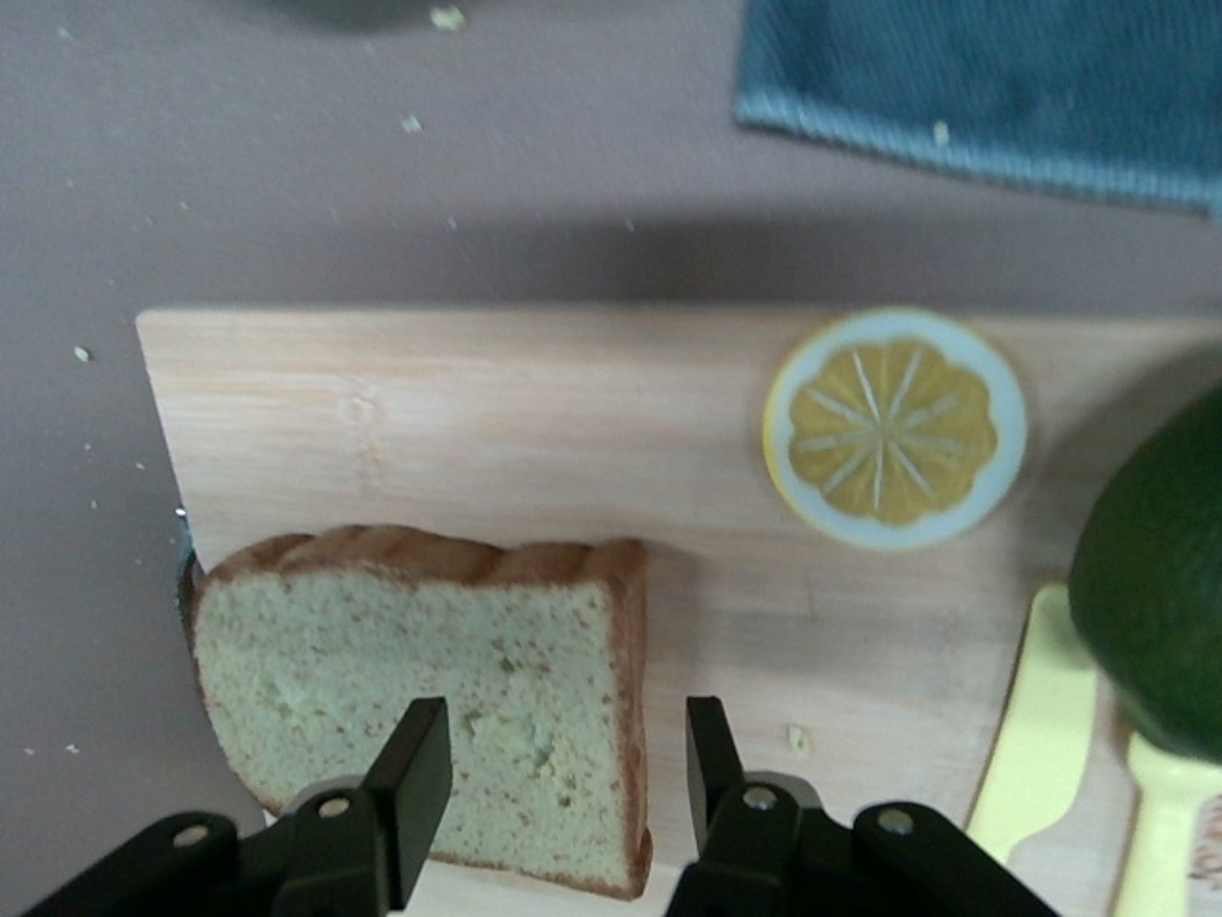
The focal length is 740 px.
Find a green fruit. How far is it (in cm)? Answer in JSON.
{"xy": [1161, 575], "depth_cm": 12.9}
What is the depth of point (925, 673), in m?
0.20
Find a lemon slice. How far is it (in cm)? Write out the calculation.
Location: (894, 432)
Opposite edges: (762, 428), (1026, 428)
Span in the image = 1026 - 762 = 264 px
Real span ≈ 5.9 cm
Distance from the camera = focal length · real span / span in the image = 740 · 5.9 / 264 = 16.5 cm
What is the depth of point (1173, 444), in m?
0.13
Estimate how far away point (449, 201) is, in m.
0.19
